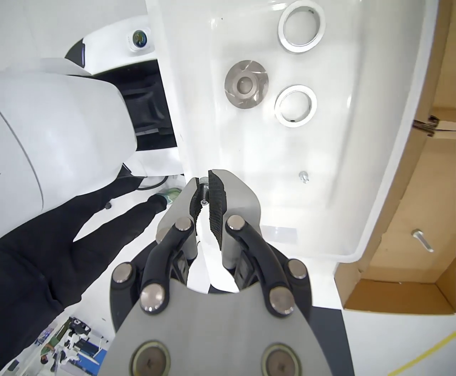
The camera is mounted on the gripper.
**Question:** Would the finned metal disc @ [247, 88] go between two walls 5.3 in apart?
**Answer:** yes

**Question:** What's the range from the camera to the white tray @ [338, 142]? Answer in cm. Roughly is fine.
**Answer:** Approximately 22 cm.

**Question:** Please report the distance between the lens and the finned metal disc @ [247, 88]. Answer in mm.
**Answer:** Roughly 205 mm from the viewpoint.

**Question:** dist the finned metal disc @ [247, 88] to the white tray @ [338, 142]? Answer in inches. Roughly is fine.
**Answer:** About 6 in apart.

